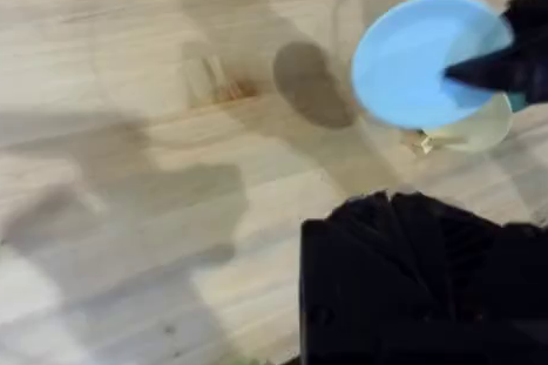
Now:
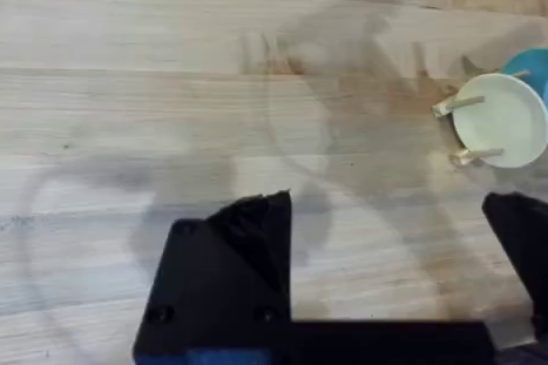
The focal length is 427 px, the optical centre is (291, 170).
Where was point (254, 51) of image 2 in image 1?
[197, 79]
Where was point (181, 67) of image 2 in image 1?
[119, 117]
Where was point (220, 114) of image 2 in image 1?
[175, 160]
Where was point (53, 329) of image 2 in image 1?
out of view
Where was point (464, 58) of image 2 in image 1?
hidden
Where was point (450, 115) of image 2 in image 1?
hidden
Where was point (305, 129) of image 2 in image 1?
[269, 154]
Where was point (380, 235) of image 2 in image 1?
hidden
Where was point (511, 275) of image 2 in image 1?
hidden
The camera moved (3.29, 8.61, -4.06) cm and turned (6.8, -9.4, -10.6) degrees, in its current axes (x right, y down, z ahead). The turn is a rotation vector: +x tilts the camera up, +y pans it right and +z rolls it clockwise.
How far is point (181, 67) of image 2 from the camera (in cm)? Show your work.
In image 1: (119, 117)
Lens distortion: small
Without the rotation = (119, 117) rotated by (-6.8, 9.4, 10.6) degrees = (204, 146)
Parallax in y = 146 − 67 = 79 px
Pixels from centre = 146 − 170 = -24 px
Depth = (focal length × move down − pixels from centre × move ahead) / parallax = (427 × 8.61 − (-24) × (-4.06)) / 79 = (3676.47 − 97.44) / 79 = 3579.03 / 79 = 45.3 cm
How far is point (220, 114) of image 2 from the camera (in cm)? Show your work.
In image 1: (175, 160)
Lens distortion: small
Without the rotation = (175, 160) rotated by (-6.8, 9.4, 10.6) degrees = (246, 196)
Parallax in y = 196 − 114 = 82 px
Pixels from centre = 196 − 170 = 26 px
Depth = (focal length × move down − pixels from centre × move ahead) / parallax = (427 × 8.61 − 26 × (-4.06)) / 82 = (3676.47 − (-105.56)) / 82 = 3782.03 / 82 = 46.1 cm
